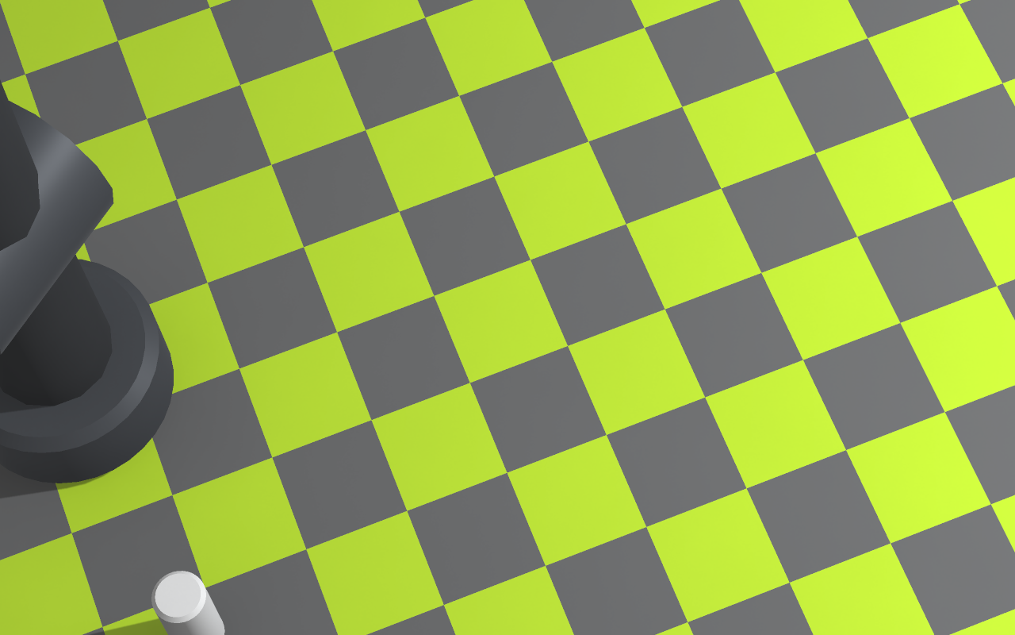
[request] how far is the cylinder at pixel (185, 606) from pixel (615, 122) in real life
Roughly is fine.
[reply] about 24 centimeters
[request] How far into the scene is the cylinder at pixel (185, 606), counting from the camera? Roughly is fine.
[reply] about 89 centimeters
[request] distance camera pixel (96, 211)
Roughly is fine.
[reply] about 85 centimeters
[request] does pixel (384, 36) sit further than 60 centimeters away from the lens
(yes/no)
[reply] yes
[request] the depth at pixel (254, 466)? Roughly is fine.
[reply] about 95 centimeters
